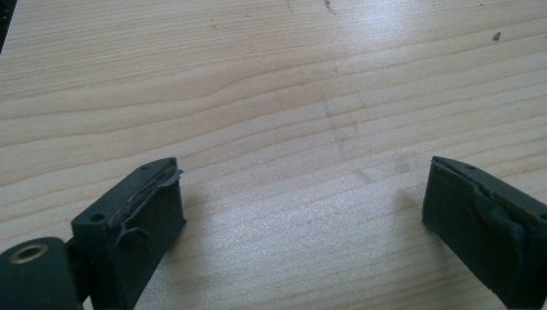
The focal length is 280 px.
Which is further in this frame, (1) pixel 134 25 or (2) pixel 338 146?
(1) pixel 134 25

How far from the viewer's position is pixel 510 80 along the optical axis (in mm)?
131

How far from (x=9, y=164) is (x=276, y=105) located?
0.371ft

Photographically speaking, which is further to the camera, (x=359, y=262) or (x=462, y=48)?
(x=462, y=48)

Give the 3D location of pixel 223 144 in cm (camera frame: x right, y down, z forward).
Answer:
(-2.1, -0.5, 11.7)

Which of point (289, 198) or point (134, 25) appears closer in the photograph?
point (289, 198)

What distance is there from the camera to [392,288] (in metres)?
0.093

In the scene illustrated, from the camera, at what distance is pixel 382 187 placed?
0.356 ft

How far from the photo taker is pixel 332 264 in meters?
0.096

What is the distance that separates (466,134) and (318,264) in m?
0.084

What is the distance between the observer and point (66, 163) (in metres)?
0.114

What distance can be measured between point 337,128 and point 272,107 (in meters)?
0.030

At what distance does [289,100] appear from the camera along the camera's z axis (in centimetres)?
12.7

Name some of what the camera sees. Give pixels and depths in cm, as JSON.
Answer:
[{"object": "table", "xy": [361, 39], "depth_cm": 14.4}]

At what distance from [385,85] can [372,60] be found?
0.055 feet

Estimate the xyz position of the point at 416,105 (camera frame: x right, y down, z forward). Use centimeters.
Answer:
(6.4, -2.2, 12.6)

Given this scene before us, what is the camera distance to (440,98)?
127 millimetres

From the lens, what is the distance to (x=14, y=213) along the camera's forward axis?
10.5 centimetres
